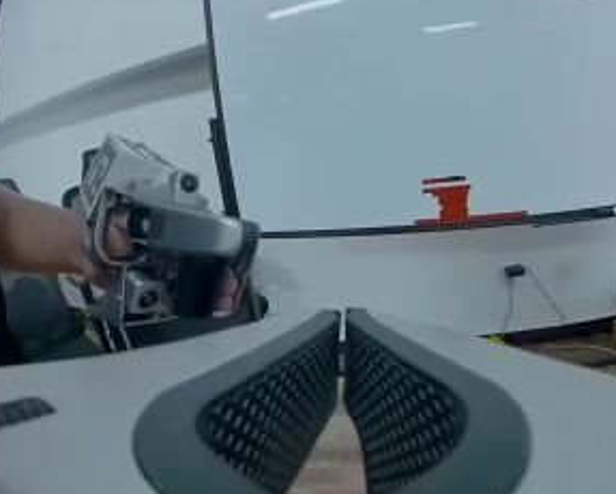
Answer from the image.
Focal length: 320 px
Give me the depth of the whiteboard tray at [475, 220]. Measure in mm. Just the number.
645
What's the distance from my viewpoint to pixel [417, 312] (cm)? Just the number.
138.2
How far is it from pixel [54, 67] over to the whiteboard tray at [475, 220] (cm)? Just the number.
217.5
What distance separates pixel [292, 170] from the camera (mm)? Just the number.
747
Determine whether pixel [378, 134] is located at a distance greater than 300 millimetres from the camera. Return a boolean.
True
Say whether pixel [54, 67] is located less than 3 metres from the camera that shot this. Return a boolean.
True
